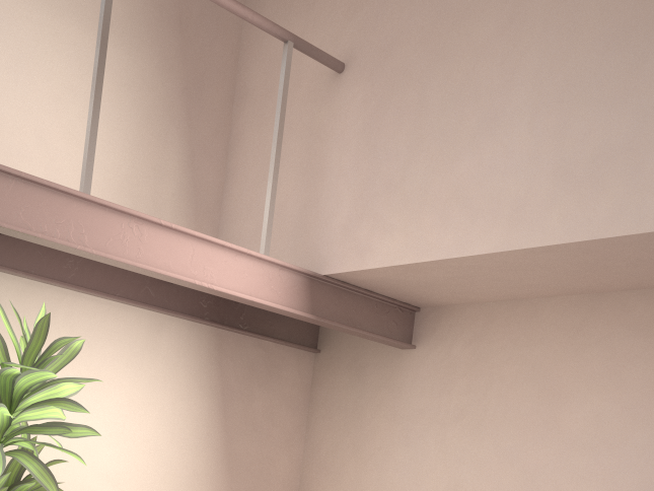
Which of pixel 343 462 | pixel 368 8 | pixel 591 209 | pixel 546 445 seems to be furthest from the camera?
pixel 343 462

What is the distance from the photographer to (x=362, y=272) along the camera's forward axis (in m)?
4.14

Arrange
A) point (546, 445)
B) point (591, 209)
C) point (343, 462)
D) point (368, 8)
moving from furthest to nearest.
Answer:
point (343, 462), point (368, 8), point (546, 445), point (591, 209)

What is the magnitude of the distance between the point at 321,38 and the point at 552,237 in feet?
5.79

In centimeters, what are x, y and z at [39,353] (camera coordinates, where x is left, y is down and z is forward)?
(106, 39, 338)

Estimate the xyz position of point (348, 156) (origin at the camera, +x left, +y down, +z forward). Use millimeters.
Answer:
(-94, -375, 4346)

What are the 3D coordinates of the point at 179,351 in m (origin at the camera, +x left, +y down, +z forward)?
(0.72, 0.51, 4.54)

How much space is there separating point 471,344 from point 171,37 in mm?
2092

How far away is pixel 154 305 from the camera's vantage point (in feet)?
14.6

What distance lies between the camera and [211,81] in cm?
502

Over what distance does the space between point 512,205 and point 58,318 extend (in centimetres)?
200

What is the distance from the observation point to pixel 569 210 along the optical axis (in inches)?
135

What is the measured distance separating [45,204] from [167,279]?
0.57 m

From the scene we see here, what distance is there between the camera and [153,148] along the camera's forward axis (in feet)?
15.5

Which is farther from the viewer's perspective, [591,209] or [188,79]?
[188,79]

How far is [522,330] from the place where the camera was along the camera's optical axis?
13.9 ft

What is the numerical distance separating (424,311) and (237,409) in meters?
1.08

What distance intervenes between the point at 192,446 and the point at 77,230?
1501 mm

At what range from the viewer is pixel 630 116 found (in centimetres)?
336

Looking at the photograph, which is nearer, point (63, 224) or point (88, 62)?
point (63, 224)

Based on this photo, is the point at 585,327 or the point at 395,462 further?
the point at 395,462

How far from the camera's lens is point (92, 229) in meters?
3.50

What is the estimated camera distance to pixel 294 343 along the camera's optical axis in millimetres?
5017
